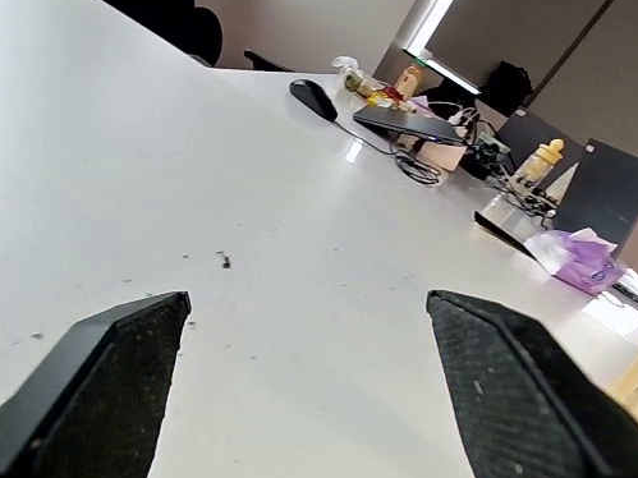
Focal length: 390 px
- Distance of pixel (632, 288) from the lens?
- 896 millimetres
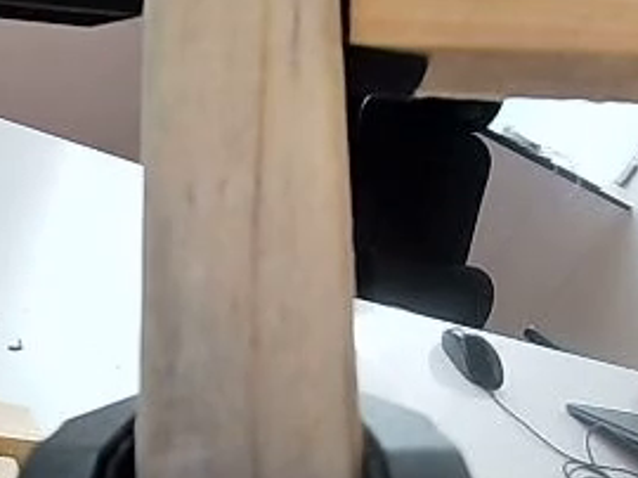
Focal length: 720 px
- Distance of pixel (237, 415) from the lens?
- 74 millimetres
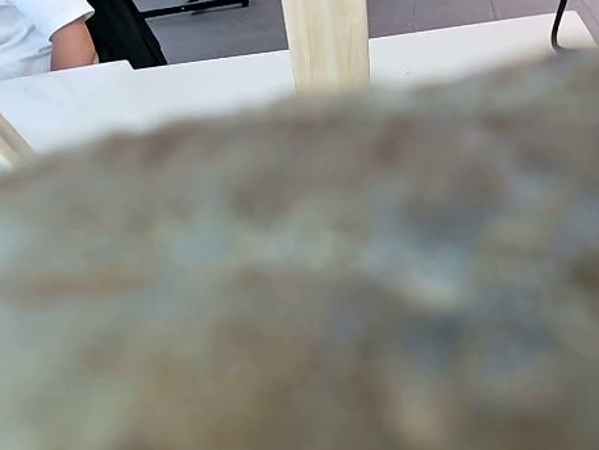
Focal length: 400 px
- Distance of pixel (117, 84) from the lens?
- 753 millimetres
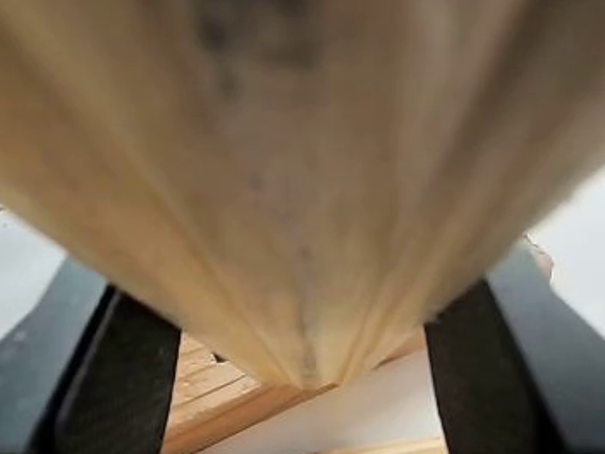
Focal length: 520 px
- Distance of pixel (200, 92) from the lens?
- 47 millimetres
